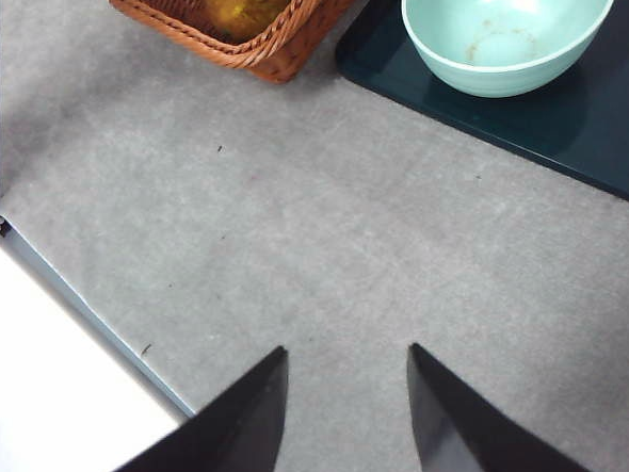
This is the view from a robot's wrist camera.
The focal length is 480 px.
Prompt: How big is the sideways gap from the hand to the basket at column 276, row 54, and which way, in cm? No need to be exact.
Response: left: 5cm

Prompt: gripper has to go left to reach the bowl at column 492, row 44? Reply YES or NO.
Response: NO

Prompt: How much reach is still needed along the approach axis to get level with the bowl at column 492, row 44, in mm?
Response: 257mm

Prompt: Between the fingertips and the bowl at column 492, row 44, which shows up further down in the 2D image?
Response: the fingertips

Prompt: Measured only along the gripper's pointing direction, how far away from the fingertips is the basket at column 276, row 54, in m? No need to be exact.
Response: 0.26m

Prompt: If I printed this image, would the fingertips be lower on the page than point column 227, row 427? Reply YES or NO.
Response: NO

